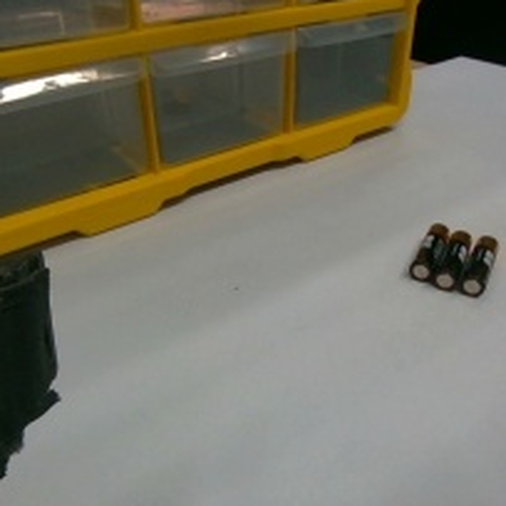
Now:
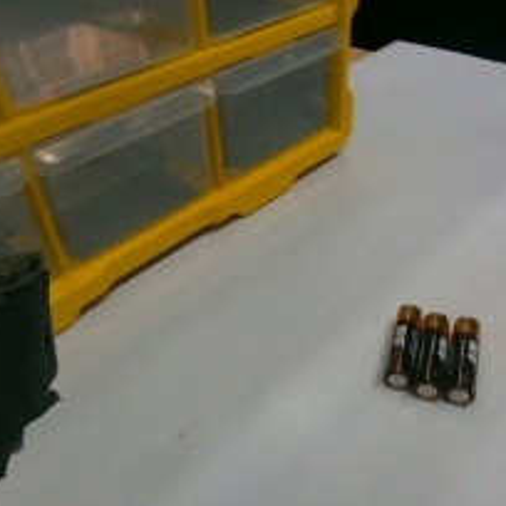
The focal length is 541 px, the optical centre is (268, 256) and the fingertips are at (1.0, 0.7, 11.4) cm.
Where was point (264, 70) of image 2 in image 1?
[339, 33]
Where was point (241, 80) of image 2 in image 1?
[319, 37]
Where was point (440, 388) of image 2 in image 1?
[456, 279]
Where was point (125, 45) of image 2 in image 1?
[227, 3]
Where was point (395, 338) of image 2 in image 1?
[423, 243]
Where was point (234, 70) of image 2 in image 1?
[314, 28]
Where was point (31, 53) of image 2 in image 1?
[155, 0]
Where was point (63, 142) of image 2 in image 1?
[173, 55]
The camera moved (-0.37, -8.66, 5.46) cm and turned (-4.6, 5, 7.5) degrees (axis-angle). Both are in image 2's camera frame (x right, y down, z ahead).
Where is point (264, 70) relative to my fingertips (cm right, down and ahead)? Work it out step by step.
Same point in image 1: (339, 33)
Lens distortion: small
Without the rotation = (339, 33) rotated by (4.6, -5, -7.5) degrees = (260, -23)
Disparity in y = -23 − 70 = -93 px
Pixels from centre = -23 − 256 = -279 px
Depth = (focal length × move down − pixels from centre × move ahead) / disparity = (541 × (-8.66) − (-279) × 5.46) / (-93) = (-4685.06 − (-1523.34)) / (-93) = -3161.72 / (-93) = 34.0 cm
Right of the camera = (x − centre x) × depth / focal length = (264 − 268) × 34.0 / 541 = -0.3 cm
Down from the camera = (y − centre y) × depth / focal length = (70 − 256) × 34.0 / 541 = -11.7 cm
From the fingertips = (right, down, depth) − fingertips = (-0.3, -11.7, 34.0) − (1.0, 0.7, 11.4) = (-1.3, -12.4, 22.6) cm
Between the fingers? no
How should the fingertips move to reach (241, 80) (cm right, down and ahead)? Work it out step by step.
Same point in image 1: (319, 37)
Lens distortion: small
Without the rotation = (319, 37) rotated by (4.6, -5, -7.5) degrees = (240, -17)
Disparity in y = -17 − 80 = -97 px
Pixels from centre = -17 − 256 = -273 px
Depth = (focal length × move down − pixels from centre × move ahead) / disparity = (541 × (-8.66) − (-273) × 5.46) / (-97) = (-4685.06 − (-1490.58)) / (-97) = -3194.48 / (-97) = 32.9 cm
Right of the camera = (x − centre x) × depth / focal length = (241 − 268) × 32.9 / 541 = -1.6 cm
Down from the camera = (y − centre y) × depth / focal length = (80 − 256) × 32.9 / 541 = -10.7 cm
From the fingertips = (right, down, depth) − fingertips = (-1.6, -10.7, 32.9) − (1.0, 0.7, 11.4) = (-2.6, -11.4, 21.5) cm
Between the fingers? no
